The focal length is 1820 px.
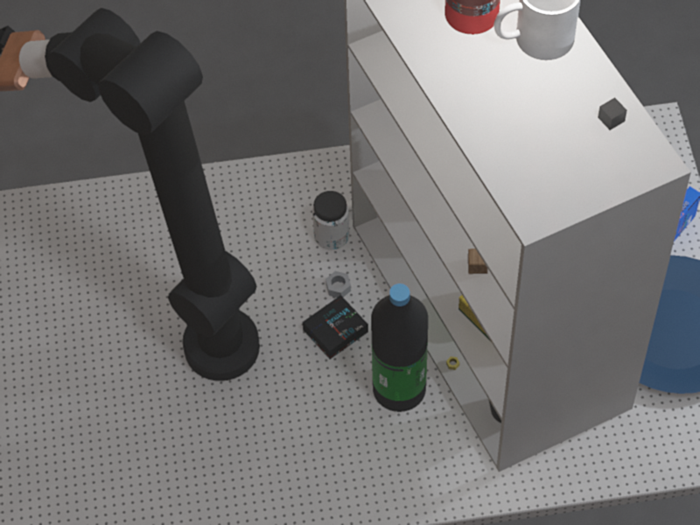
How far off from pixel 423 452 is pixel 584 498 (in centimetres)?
26.5

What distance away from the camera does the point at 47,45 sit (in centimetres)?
272.3

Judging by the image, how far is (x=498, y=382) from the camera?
9.118 ft

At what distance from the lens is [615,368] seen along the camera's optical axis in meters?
2.78

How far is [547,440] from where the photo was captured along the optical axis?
9.462 feet

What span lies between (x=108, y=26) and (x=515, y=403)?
32.35 inches

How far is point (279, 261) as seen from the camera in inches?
122.38

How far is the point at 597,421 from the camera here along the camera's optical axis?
291.9 cm

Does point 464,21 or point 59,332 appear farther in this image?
point 59,332

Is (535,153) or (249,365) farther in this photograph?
(249,365)

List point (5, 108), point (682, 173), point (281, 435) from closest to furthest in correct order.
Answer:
point (682, 173)
point (281, 435)
point (5, 108)

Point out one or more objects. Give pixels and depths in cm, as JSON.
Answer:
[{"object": "jar", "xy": [331, 220], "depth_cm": 303.5}, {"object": "block", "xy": [476, 262], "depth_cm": 266.1}]

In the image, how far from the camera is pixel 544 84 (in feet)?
8.01

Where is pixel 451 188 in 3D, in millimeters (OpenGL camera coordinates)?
(143, 104, -2561)

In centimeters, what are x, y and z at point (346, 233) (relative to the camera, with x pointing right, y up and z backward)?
(-0.5, 5.0, -309.5)

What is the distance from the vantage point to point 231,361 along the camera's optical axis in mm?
2969

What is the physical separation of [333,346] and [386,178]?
0.29 m

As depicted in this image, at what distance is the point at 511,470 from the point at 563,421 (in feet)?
0.40
